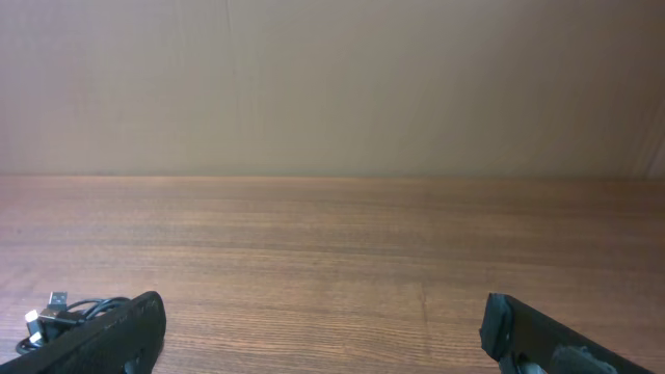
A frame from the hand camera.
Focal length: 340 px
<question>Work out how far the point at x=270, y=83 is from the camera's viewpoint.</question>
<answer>57.8 cm.</answer>
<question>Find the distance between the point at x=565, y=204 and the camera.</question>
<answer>50.9 cm.</answer>
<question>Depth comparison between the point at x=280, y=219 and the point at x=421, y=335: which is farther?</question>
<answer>The point at x=280, y=219.</answer>
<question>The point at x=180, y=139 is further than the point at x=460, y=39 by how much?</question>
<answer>11.6 cm.</answer>
